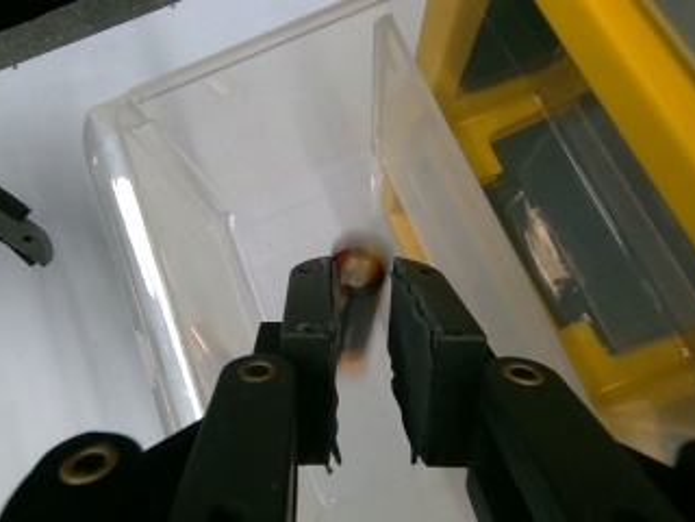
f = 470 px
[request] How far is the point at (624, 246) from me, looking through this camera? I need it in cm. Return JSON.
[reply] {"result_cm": 17.7}
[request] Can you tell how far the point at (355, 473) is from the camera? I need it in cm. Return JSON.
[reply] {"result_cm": 27.0}
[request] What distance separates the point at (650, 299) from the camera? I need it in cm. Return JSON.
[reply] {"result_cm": 17.2}
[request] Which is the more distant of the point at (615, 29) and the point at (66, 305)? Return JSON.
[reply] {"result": "point at (66, 305)"}
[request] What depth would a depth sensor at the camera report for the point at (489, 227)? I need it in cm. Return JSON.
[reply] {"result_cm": 10.6}
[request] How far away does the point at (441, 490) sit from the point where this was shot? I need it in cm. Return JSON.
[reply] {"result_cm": 26.7}
